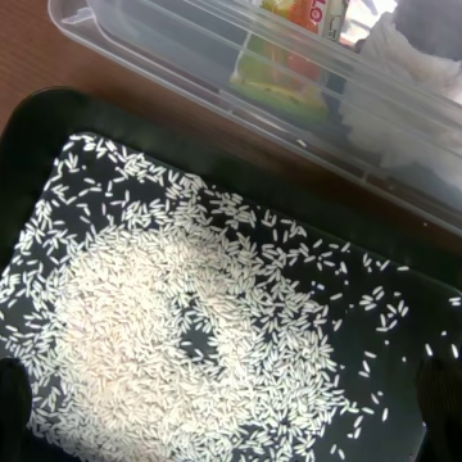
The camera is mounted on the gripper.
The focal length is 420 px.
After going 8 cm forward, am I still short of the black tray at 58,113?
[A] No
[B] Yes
[B] Yes

